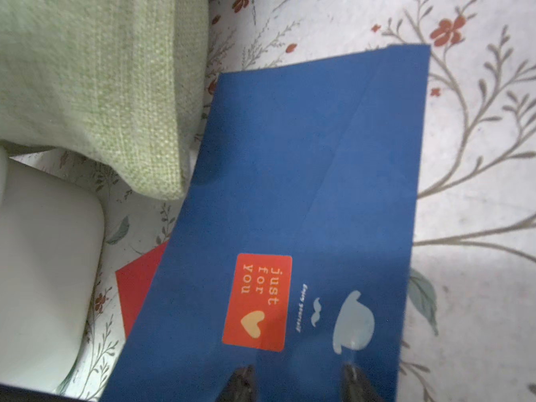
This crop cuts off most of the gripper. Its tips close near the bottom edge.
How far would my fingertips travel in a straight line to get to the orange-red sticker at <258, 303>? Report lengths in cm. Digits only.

3.9

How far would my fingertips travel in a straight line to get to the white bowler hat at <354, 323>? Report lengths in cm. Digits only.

2.9

